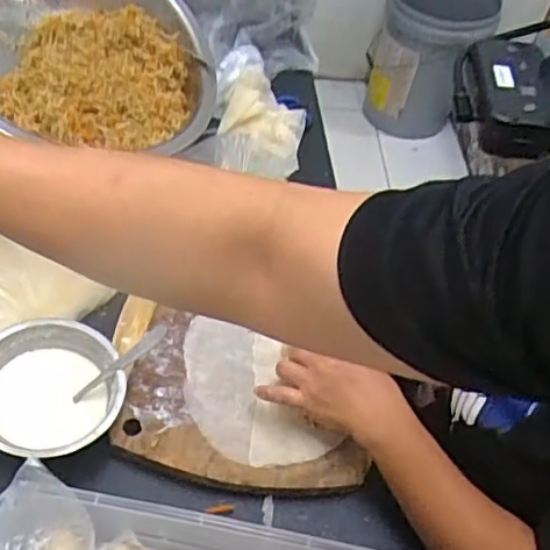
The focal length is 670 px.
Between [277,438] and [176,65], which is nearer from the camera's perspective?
[277,438]

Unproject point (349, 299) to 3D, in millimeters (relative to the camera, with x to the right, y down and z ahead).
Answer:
(34, 13, 327)

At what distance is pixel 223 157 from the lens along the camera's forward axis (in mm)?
788

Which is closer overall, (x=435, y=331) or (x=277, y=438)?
(x=435, y=331)

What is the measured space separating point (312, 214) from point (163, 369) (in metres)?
0.38

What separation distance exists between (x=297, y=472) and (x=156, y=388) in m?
0.17

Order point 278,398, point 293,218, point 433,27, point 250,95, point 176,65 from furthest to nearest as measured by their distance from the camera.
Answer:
point 433,27 → point 250,95 → point 176,65 → point 278,398 → point 293,218

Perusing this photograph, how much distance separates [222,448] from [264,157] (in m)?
0.48

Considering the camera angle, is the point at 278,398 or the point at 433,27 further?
the point at 433,27

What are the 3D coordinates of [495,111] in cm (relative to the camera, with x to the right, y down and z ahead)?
(13.6, -9.9, 47.0)

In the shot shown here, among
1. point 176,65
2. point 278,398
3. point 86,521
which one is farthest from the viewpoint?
point 176,65

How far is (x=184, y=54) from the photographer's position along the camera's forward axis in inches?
35.52

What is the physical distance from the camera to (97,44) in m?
0.87

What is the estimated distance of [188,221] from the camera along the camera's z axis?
36.2 cm

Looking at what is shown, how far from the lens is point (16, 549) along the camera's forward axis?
461 millimetres

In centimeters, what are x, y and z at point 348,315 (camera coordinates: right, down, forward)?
(3.4, 2.1, 33.6)

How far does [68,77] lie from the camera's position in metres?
0.82

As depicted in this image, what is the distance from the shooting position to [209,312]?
0.40 m

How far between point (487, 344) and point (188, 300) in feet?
0.57

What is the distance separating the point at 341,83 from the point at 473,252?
244.2cm

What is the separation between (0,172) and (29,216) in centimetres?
2.8

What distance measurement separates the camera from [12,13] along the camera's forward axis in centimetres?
93.2

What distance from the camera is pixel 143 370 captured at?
68.8 centimetres
